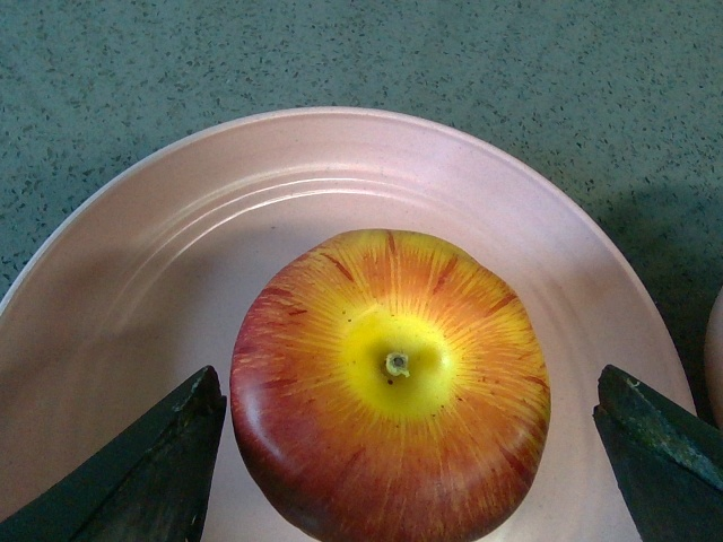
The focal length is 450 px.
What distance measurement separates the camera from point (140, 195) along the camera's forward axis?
0.139 meters

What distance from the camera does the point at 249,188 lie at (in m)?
0.157

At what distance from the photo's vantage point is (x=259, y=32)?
0.683 feet

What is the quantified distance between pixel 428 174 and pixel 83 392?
131 mm

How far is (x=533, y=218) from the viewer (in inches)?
6.28

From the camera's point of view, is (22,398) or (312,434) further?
(22,398)

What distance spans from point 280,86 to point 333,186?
0.064 metres

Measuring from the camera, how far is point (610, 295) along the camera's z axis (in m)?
0.150

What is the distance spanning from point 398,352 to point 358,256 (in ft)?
0.069

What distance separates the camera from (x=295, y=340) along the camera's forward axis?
0.085m

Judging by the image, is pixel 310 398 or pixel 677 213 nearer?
pixel 310 398

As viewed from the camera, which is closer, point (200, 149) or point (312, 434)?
point (312, 434)

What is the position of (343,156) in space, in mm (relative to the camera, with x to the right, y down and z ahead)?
(-6, -44, 163)

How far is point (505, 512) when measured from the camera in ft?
0.261

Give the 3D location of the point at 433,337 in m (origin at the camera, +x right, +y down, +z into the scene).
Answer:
(0.014, 0.011, 0.086)

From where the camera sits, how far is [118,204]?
13.5 cm
